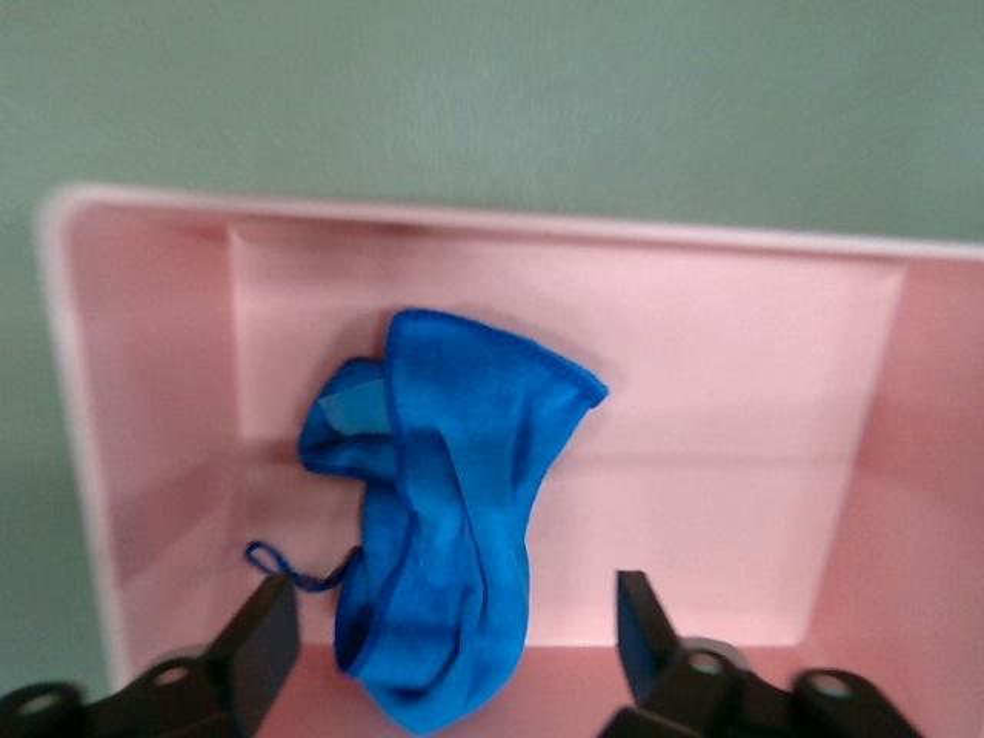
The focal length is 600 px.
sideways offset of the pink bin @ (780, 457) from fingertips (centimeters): 15 to the right
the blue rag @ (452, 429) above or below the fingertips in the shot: above
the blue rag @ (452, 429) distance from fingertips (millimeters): 90
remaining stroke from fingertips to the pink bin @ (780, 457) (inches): 5
